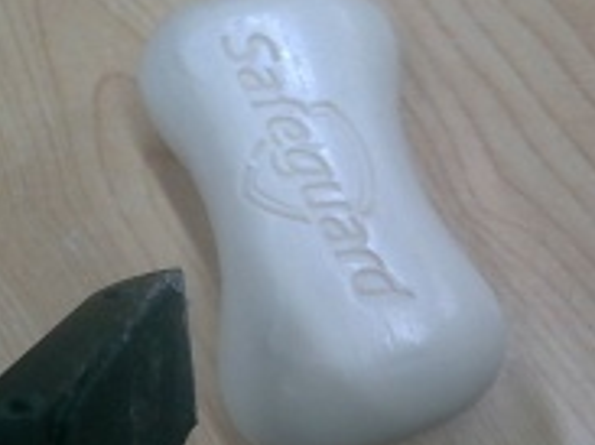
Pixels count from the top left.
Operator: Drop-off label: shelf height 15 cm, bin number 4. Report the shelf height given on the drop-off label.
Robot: 15 cm
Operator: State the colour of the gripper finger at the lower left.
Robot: dark greenish black
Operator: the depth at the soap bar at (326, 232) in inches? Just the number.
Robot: 4.7
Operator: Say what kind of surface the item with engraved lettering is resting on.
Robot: a wood-grain surface
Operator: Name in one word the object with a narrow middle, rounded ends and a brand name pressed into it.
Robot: soap
